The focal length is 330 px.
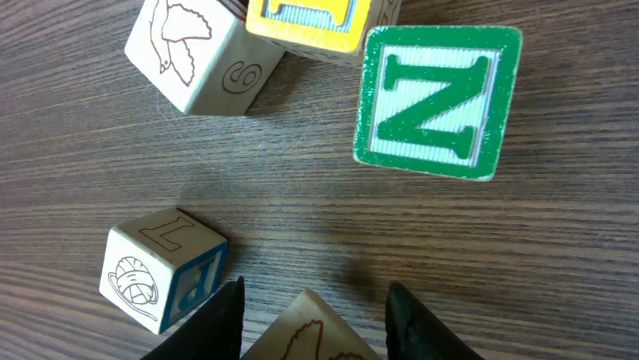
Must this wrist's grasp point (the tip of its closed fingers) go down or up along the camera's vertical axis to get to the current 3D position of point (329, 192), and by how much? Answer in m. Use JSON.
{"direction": "up", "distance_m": 0.030}

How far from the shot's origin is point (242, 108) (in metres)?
0.112

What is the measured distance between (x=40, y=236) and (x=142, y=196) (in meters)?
0.087

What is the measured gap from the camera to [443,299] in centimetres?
10.2

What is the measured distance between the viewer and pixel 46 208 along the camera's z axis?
17.2cm

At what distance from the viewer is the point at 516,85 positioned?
8.6cm

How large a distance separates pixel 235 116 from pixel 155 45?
3.2 cm

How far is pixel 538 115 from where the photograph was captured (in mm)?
85

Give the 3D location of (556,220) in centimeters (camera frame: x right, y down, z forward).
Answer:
(6.5, 1.1, 8.7)

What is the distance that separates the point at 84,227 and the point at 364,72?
16.5 cm

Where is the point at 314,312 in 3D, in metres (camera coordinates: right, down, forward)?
(-0.001, 0.037, 0.089)

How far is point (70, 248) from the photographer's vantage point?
0.170 meters

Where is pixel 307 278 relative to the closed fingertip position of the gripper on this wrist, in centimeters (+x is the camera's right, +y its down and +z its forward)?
(-0.3, 0.2, 2.5)

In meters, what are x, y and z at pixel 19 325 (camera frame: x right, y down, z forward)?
(-0.187, 0.092, 0.203)

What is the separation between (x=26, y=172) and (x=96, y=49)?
87mm

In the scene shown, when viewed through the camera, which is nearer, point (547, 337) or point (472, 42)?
point (472, 42)

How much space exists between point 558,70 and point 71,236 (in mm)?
217

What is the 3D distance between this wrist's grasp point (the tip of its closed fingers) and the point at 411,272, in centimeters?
3.3

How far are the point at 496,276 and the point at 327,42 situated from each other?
0.081 metres

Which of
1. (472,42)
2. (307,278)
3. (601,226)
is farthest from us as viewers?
(307,278)

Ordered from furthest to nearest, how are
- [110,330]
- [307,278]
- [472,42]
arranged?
[110,330]
[307,278]
[472,42]

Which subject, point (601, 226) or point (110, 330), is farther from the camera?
point (110, 330)

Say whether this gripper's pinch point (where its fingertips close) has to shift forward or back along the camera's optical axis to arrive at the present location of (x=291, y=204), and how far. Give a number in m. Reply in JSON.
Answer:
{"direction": "forward", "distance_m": 0.022}

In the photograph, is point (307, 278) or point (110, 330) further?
point (110, 330)

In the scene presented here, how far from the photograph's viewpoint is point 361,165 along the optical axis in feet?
0.343

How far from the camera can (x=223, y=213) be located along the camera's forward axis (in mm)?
129

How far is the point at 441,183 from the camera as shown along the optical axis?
9.6 centimetres
